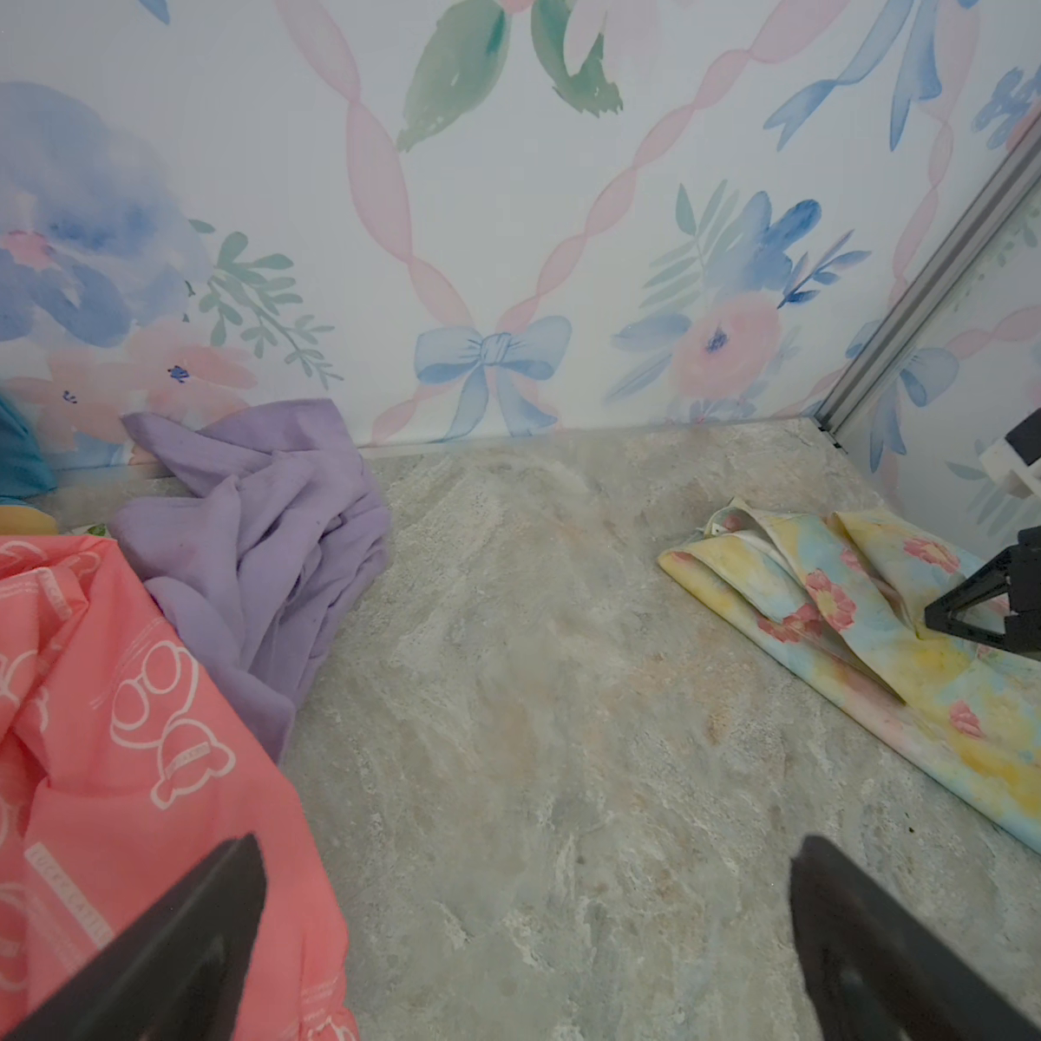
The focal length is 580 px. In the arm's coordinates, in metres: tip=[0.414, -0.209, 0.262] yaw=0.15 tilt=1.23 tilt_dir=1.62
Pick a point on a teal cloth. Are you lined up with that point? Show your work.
Teal cloth: pixel (9, 471)
Going straight down, the gripper lands at: (383, 1034)
Error right in the image ≈ -0.277 m
Error up in the image ≈ 0.259 m
Image right, in the arm's axes = (cos(yaw), sin(yaw)) = (cos(0.15), sin(0.15)) = (0.989, 0.149)
Image up, in the arm's axes = (-sin(yaw), cos(yaw)) = (-0.149, 0.989)
Move = error right * image right + error up * image up = -0.277 * (0.989, 0.149) + 0.259 * (-0.149, 0.989) = (-0.313, 0.215) m
Target = tip + move = (0.414, -0.209) + (-0.313, 0.215) = (0.101, 0.006) m
Distance to move = sqrt((-0.313)^2 + 0.215^2) = 0.380 m
Lined up (within 0.02 m)? 0.380 >= 0.02, so no
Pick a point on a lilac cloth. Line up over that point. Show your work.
Lilac cloth: pixel (257, 561)
Going straight down, the gripper lands at: (383, 1034)
Error right in the image ≈ -0.101 m
Error up in the image ≈ 0.178 m
Image right, in the arm's axes = (cos(yaw), sin(yaw)) = (cos(0.15), sin(0.15)) = (0.989, 0.149)
Image up, in the arm's axes = (-sin(yaw), cos(yaw)) = (-0.149, 0.989)
Move = error right * image right + error up * image up = -0.101 * (0.989, 0.149) + 0.178 * (-0.149, 0.989) = (-0.126, 0.161) m
Target = tip + move = (0.414, -0.209) + (-0.126, 0.161) = (0.288, -0.048) m
Distance to move = sqrt((-0.126)^2 + 0.161^2) = 0.204 m
Lined up already (within 0.02 m)? 0.204 >= 0.02, so no
